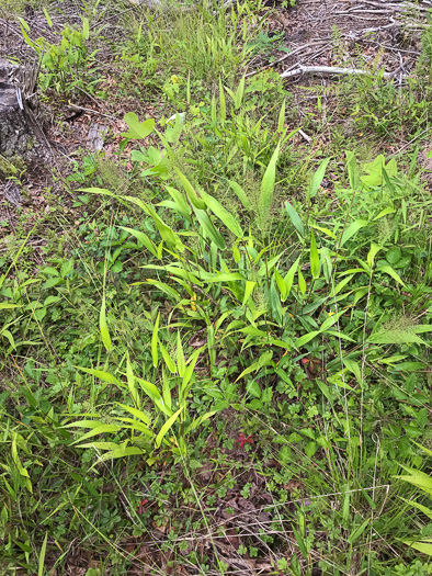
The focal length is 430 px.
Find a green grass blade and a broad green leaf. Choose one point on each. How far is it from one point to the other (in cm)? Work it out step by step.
Green grass blade: pixel (104, 327), depth ≈ 99.1 cm
Broad green leaf: pixel (268, 185), depth ≈ 106.5 cm
Gap across the image ≈ 51.8 cm
Depth gap = 106.5 - 99.1 = 7.4 cm
Straight-line distance = √(gap across the image² + depth gap²) = √(51.8² + 7.4²) = 52.3 cm
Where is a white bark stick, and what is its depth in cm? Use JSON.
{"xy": [328, 70], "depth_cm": 176.0}
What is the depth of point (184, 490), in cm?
95.9
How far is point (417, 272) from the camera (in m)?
1.110
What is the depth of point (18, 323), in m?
1.239
